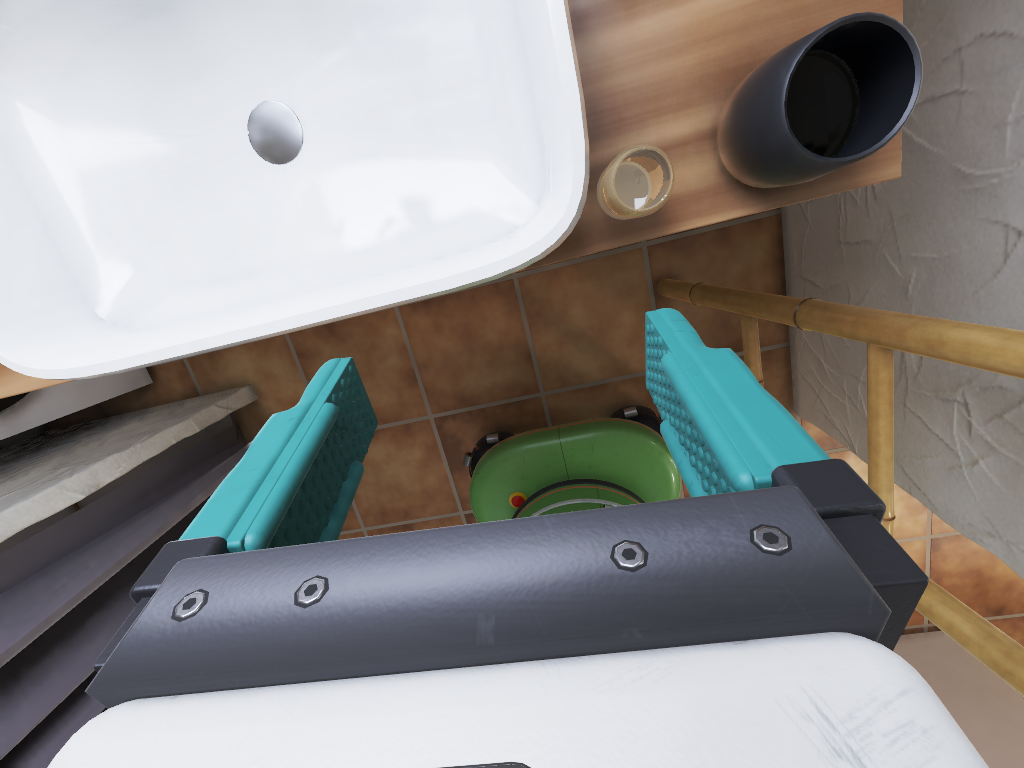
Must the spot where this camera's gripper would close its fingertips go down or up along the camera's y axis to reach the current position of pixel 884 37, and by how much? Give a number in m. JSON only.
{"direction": "up", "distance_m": 0.199}

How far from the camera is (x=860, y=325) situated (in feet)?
1.88

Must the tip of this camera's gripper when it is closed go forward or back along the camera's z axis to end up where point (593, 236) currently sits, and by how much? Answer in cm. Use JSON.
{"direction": "forward", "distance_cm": 24.8}

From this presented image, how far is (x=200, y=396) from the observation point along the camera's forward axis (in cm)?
142.9

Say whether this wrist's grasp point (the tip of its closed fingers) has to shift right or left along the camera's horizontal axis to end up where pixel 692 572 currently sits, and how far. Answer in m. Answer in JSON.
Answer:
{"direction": "right", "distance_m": 0.025}

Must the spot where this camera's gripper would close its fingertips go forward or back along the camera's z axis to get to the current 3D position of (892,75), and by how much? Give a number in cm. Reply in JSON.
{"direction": "forward", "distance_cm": 12.7}

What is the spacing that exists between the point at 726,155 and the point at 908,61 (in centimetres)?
10.9

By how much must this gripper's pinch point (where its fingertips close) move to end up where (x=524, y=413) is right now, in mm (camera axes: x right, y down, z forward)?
(41, 93, 1212)

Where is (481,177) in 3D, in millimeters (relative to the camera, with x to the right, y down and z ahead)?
(-25, -168, 370)

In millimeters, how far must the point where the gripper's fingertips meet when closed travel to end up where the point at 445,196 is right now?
275

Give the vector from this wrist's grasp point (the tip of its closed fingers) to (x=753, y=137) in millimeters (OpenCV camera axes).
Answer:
(166, -161, 152)

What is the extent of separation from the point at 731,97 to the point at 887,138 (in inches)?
4.46

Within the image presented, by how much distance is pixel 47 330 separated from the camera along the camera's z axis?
373 mm

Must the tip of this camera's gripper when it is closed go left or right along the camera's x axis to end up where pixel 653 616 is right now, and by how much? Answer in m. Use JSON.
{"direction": "right", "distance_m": 0.019}

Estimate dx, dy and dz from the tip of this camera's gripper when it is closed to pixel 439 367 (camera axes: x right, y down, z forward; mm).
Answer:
(-211, -44, 1188)

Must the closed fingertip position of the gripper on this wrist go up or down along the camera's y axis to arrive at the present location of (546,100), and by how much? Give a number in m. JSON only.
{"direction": "up", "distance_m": 0.178}

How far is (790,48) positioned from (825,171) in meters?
0.08

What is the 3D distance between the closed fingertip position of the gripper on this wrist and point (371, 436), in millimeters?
50

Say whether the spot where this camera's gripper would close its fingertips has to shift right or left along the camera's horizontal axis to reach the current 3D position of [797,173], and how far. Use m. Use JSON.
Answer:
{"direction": "right", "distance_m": 0.194}

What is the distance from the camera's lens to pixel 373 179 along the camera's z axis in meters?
0.38
